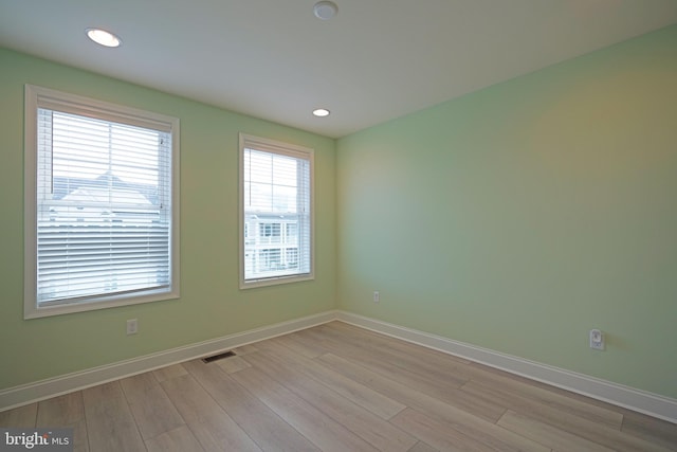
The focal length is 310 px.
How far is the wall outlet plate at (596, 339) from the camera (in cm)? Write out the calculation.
Endpoints: (596, 328), (596, 349)
Real size ≈ 15.1 cm
Size in pixels = 349 - 328 = 21 px
Distance = focal length × real size / size in pixels = 310 × 15.1 / 21 = 222.9 cm
